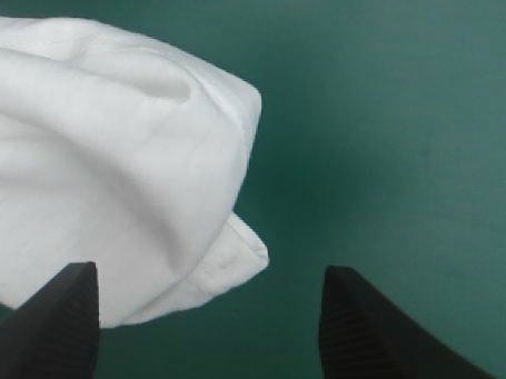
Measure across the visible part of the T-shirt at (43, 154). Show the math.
True size ≈ 9.2 cm
Opposite edges: (5, 304), (79, 19)
Apparent size = √((79 − 5)² + (304 − 19)²) = 294 px
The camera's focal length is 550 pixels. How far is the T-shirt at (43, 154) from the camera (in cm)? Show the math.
Depth = focal length × true size ÷ apparent size = 550 × 9.2 ÷ 294 = 17.2 cm
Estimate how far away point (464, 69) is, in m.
0.169
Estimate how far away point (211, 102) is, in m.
0.150
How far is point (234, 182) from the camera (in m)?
0.158
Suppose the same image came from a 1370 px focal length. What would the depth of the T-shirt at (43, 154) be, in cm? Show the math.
Depth = focal length × true size ÷ apparent size = 1370 × 9.2 ÷ 294 = 42.9 cm
